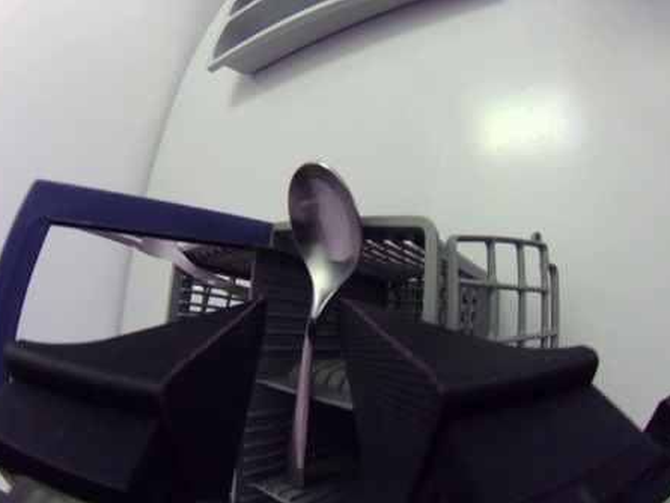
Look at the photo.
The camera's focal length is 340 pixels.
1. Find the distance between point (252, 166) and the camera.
The depth is 0.354 metres.
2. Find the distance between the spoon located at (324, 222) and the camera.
The depth is 0.102 metres.
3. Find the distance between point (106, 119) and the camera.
The depth is 0.495 metres.
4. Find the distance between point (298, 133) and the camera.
The depth is 0.318 metres.
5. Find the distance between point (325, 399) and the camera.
The depth is 0.114 metres.
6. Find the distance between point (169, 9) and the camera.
The depth is 0.561 metres.
